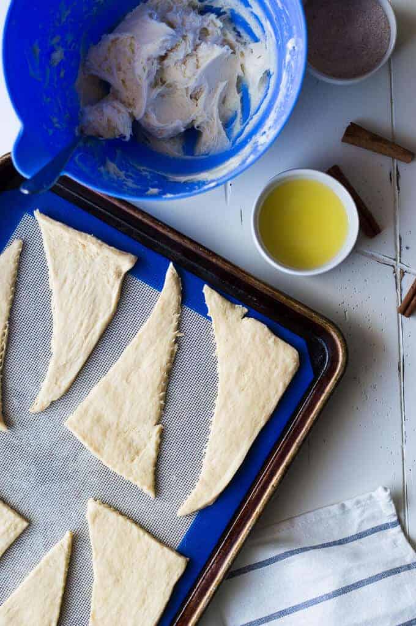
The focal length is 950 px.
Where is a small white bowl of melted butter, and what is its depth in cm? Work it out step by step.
Pixel: (304, 223)
Endpoints: (268, 183), (341, 260)
Size in the image = √((341 − 268)² + (260 − 183)²) = 106 px
Real size ≈ 8.9 cm
Depth = focal length × real size / size in the image = 950 × 8.9 / 106 = 79.8 cm
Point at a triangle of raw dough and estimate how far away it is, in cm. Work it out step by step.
Pixel: (133, 395)
Endpoints: (111, 468), (172, 265)
Size in the image = √((172 − 111)² + (468 − 265)²) = 212 px
Real size ≈ 17.6 cm
Depth = focal length × real size / size in the image = 950 × 17.6 / 212 = 78.9 cm
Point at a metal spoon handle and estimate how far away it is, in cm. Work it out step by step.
Pixel: (50, 171)
Endpoints: (22, 193), (82, 139)
Size in the image = √((82 − 22)² + (193 − 139)²) = 81 px
Real size ≈ 5.6 cm
Depth = focal length × real size / size in the image = 950 × 5.6 / 81 = 65.7 cm
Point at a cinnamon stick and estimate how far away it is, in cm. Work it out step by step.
Pixel: (376, 143)
Endpoints: (345, 131), (413, 158)
Size in the image = √((413 − 345)² + (158 − 131)²) = 73 px
Real size ≈ 6.1 cm
Depth = focal length × real size / size in the image = 950 × 6.1 / 73 = 79.4 cm
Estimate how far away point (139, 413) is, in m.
0.784
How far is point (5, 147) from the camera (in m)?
0.806
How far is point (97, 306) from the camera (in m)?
0.790
